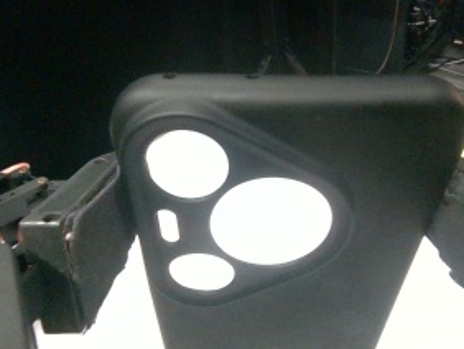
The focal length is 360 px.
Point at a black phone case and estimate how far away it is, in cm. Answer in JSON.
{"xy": [290, 226], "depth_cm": 8.3}
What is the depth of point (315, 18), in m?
1.457
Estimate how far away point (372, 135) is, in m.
0.074
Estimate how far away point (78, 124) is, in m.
1.023
